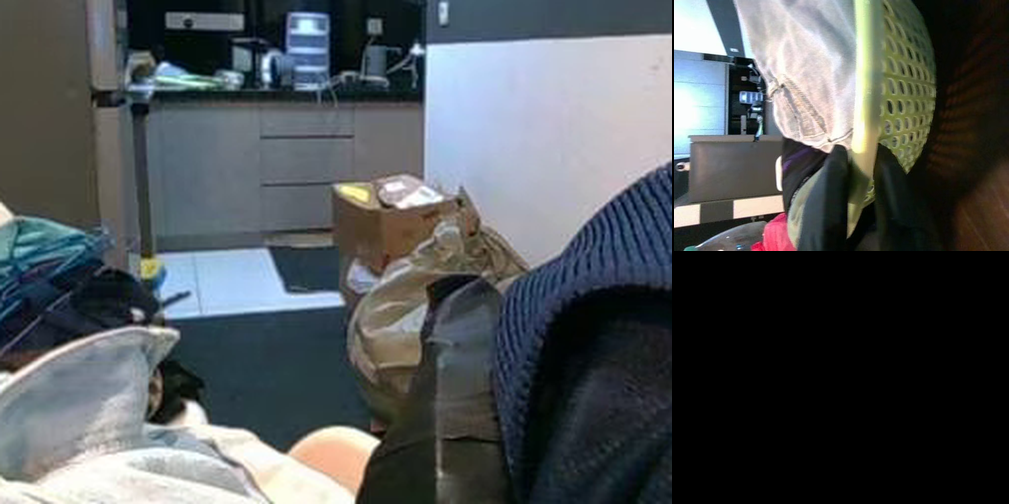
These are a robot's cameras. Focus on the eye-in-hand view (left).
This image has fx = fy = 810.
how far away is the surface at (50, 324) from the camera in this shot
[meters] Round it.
1.11
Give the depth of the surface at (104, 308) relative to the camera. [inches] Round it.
45
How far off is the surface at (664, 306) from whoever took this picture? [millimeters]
64
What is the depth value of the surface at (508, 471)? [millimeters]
64
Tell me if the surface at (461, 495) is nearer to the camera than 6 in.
yes
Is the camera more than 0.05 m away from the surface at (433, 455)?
yes
